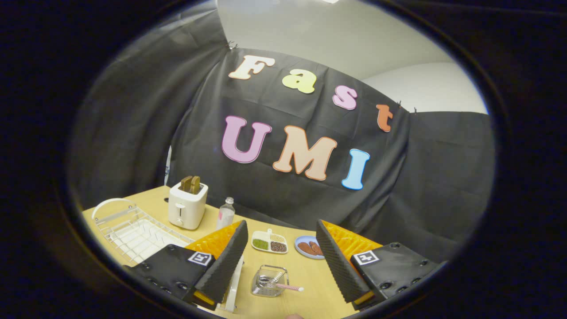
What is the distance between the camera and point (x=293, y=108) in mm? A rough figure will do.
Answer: 904 millimeters
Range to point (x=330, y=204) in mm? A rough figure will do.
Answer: 880 millimeters
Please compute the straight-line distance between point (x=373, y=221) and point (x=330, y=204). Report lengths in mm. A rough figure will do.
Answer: 463 millimeters
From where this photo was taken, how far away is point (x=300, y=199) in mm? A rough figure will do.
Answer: 878 millimeters
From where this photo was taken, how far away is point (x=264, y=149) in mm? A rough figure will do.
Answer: 874 millimeters
